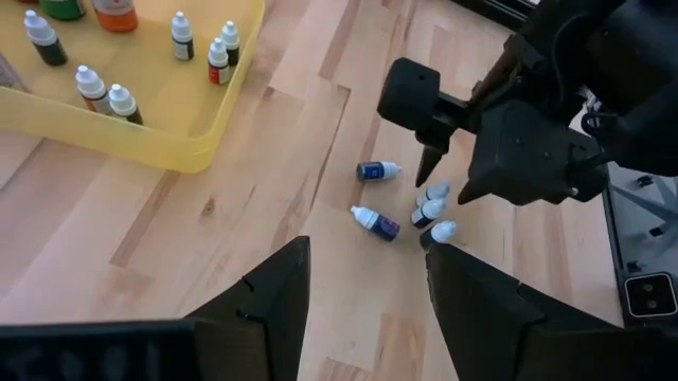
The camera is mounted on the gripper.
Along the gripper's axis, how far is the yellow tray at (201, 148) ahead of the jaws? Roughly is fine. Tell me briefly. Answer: About 17 cm, forward only.
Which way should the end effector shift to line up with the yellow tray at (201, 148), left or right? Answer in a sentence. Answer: For the yellow tray at (201, 148), it's left.
